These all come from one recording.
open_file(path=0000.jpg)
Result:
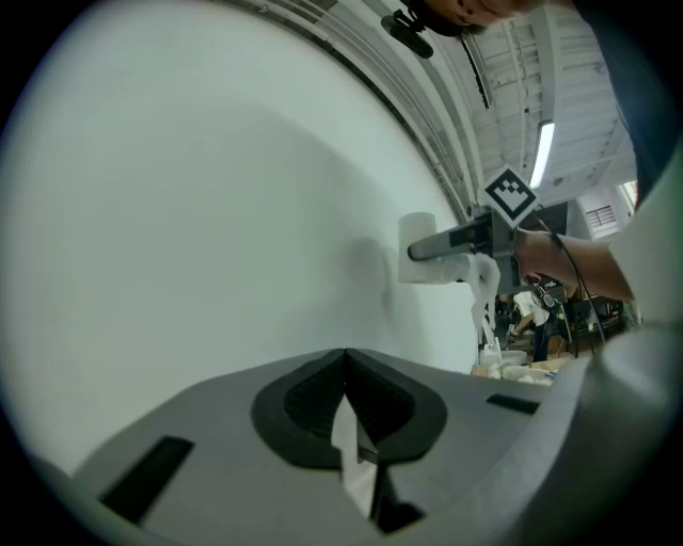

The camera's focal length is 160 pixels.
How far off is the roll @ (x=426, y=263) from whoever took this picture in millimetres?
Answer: I'd say 200 mm.
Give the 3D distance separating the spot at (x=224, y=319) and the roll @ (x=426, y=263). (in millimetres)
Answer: Best guess: 225 mm.
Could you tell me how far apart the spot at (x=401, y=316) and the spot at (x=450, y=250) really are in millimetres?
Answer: Estimated: 144 mm.
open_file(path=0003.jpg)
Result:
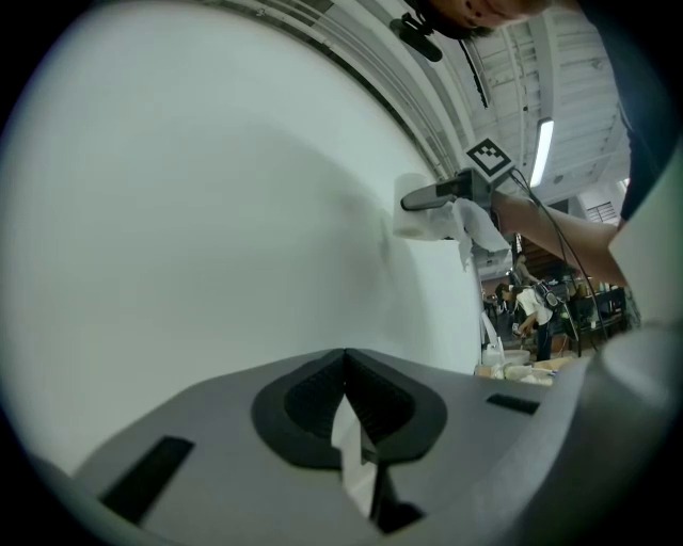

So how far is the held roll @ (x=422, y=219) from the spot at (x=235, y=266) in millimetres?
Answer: Around 256 mm.
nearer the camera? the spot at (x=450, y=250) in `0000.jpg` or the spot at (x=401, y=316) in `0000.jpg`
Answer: Pretty sure it's the spot at (x=450, y=250) in `0000.jpg`.
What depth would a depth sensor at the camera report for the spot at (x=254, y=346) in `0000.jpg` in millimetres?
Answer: The camera is 106 mm from the spot at (x=254, y=346) in `0000.jpg`.
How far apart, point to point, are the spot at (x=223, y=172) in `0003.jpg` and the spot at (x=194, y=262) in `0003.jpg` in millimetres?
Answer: Just about 87 mm.
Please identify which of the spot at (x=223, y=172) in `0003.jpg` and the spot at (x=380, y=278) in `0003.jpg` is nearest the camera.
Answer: The spot at (x=223, y=172) in `0003.jpg`, by the look of it.
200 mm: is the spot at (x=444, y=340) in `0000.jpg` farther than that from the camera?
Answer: yes
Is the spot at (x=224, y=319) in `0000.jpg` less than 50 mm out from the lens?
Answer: no
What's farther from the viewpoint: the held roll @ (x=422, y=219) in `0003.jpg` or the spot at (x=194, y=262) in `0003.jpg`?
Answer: That's the held roll @ (x=422, y=219) in `0003.jpg`.
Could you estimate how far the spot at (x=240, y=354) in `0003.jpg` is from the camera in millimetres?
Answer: It's 99 mm away.
